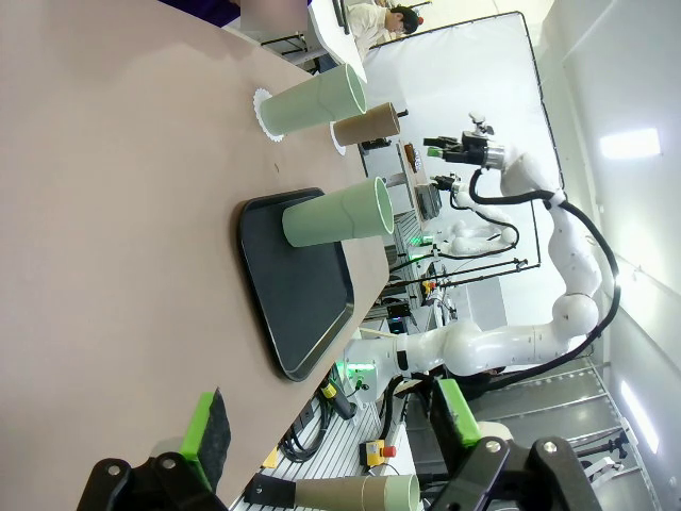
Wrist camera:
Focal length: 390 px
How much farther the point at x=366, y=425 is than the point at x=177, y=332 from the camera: 80.7 centimeters.
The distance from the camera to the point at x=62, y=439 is 20.7 centimeters.
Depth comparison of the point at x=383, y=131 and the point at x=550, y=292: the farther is the point at x=550, y=292.
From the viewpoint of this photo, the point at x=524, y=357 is 92.7 centimeters away.
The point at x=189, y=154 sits 41.5 centimeters from the camera.
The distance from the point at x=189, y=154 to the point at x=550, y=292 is 353.8 centimeters.
